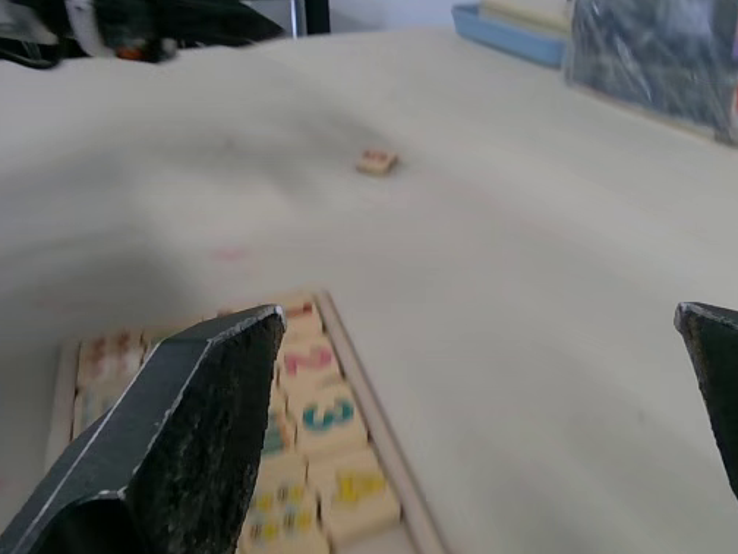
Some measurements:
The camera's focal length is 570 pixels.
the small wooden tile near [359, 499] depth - 20.8cm
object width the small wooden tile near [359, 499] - 2.5cm
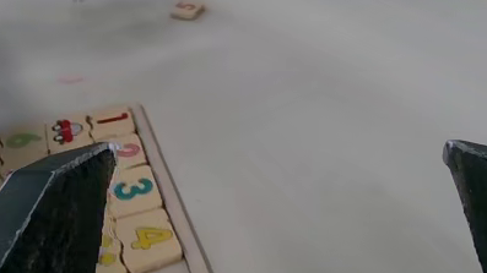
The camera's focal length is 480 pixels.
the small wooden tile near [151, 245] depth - 23.5cm
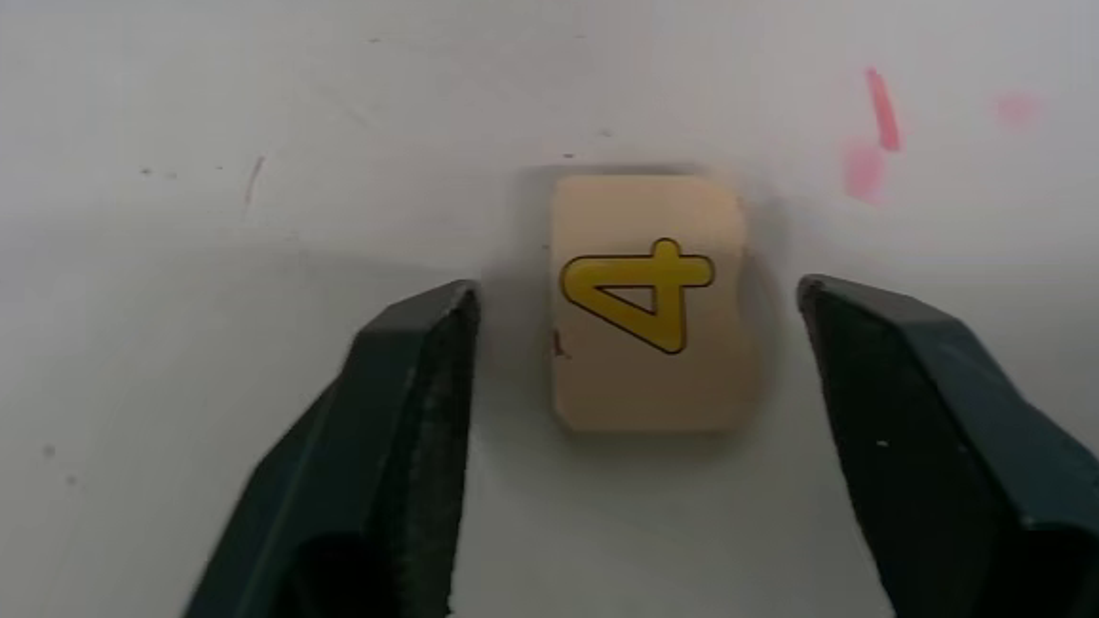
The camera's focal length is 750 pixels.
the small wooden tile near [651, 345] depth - 10.1cm
